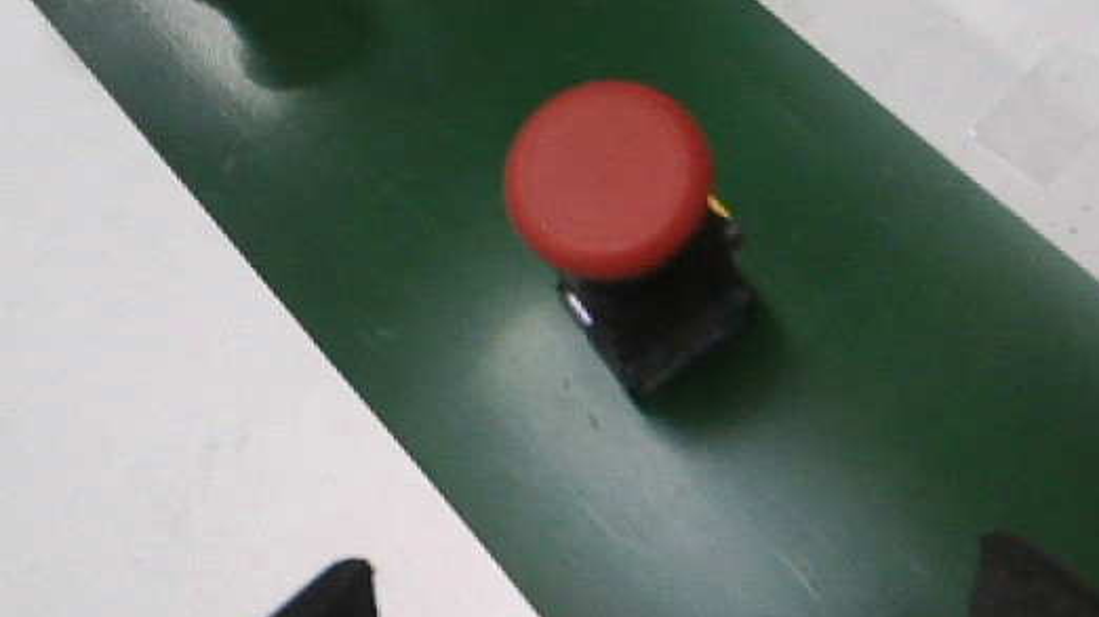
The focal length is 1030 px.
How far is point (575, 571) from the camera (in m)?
0.23
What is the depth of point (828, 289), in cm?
24.9
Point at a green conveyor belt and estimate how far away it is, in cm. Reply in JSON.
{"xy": [746, 548], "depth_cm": 23.2}
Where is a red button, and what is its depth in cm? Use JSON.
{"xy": [611, 163], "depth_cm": 17.6}
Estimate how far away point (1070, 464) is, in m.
0.23
